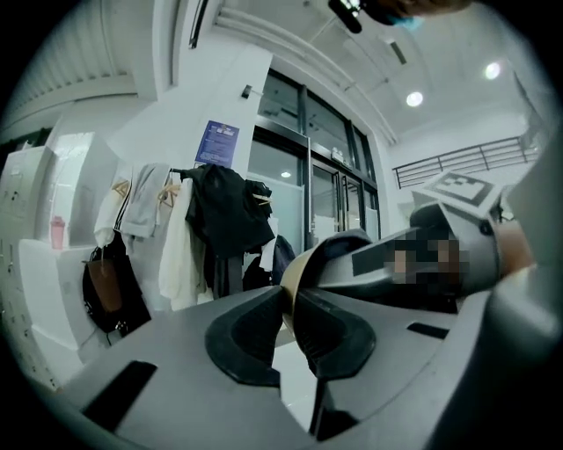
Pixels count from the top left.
Q1. which one closer to camera, the spot at <279, 163> or the spot at <321, 163>?
A1. the spot at <279, 163>

Q2. The spot at <210, 289> is how far from the camera? [centimetres]
A2. 82 cm

Q3. How far off is the spot at <312, 127> from whoever took this picture? [centimetres]
A3. 225 cm

Q4. Depth estimate for the spot at <347, 172>, please. [centimetres]
A4. 249 cm

Q5. Which sits closer to the camera, the spot at <349, 213> or the spot at <334, 121>, in this frame?
A5. the spot at <349, 213>

